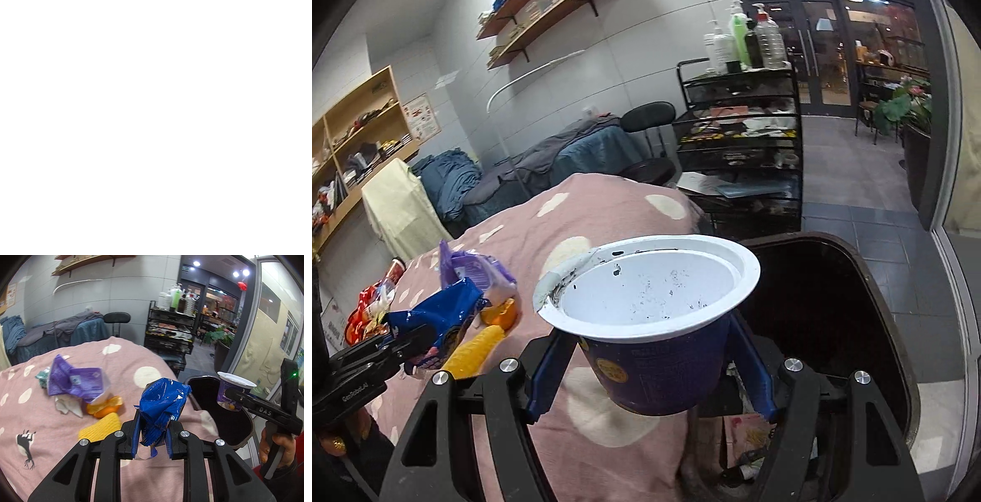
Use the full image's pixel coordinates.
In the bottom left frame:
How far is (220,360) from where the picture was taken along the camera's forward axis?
5.951ft

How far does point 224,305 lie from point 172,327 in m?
4.340

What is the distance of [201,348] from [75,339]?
9.833 ft

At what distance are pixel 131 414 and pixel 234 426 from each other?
40.4cm

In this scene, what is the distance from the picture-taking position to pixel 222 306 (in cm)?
310.7

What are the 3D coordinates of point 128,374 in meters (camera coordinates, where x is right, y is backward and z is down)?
(-0.060, -0.282, -0.019)

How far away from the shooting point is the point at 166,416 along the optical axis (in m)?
0.097

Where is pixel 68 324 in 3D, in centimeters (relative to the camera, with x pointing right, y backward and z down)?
(-67.2, -66.9, -46.8)

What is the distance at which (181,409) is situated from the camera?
10.5 cm

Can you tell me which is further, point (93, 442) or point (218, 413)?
point (218, 413)

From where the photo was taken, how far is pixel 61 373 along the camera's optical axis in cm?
18.0

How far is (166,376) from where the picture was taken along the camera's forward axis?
0.965 ft

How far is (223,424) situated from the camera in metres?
0.417

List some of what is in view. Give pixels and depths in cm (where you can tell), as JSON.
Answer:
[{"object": "pink spotted cover", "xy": [57, 426], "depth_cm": 16.4}, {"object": "purple packet", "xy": [75, 380], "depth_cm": 19.4}, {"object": "bin", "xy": [224, 426], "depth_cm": 41.2}, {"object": "cup", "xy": [223, 388], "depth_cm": 18.4}, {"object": "blue-covered bed", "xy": [57, 335]}, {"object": "black stool", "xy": [116, 318], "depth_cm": 109.6}]

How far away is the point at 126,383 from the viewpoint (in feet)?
0.883

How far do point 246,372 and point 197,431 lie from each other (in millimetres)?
1866

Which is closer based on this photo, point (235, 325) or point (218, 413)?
point (218, 413)

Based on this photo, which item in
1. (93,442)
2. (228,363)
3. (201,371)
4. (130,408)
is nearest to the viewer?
(93,442)
